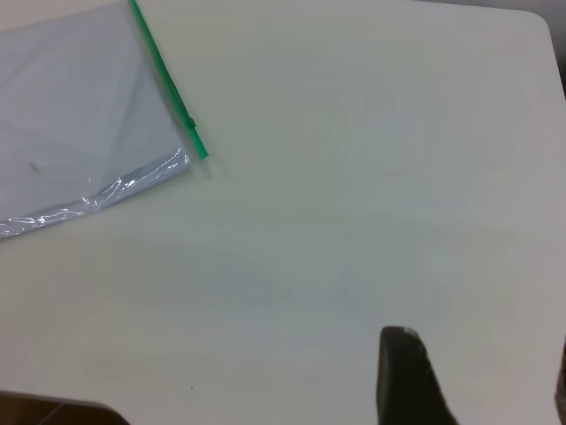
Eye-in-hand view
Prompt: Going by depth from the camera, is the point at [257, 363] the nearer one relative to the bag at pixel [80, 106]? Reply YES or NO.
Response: YES

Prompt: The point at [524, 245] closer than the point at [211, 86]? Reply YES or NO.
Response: YES

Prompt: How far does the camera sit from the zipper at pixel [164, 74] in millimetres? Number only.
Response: 641

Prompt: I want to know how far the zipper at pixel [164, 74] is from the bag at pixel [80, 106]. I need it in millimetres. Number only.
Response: 102

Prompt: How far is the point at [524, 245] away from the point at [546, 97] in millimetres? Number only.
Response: 206

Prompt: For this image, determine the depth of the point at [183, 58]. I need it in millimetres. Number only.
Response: 657

